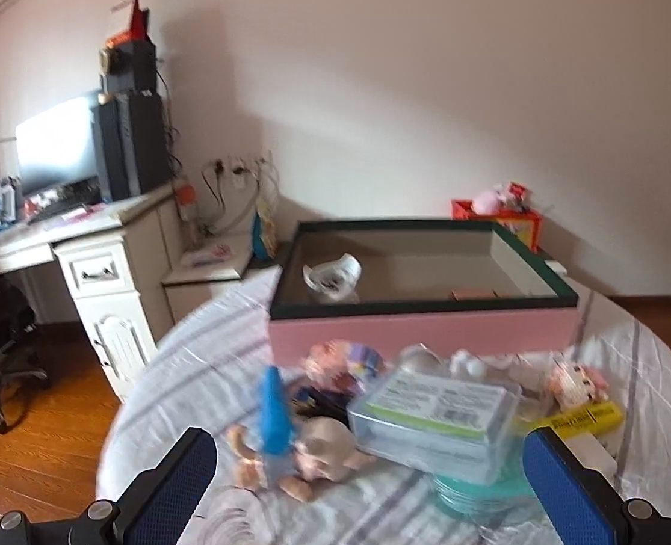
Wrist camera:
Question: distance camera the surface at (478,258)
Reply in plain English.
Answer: Looks like 1.6 feet.

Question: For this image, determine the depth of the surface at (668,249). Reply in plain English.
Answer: The surface at (668,249) sits about 5.1 feet away.

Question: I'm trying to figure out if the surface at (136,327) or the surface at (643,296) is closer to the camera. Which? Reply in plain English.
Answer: The surface at (136,327) is the nearer one.

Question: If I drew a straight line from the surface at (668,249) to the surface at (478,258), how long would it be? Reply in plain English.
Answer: About 6.7 feet.

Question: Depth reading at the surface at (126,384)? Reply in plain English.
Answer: Looks like 3.9 feet.

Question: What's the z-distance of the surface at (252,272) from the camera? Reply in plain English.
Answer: Estimated at 4.2 feet.

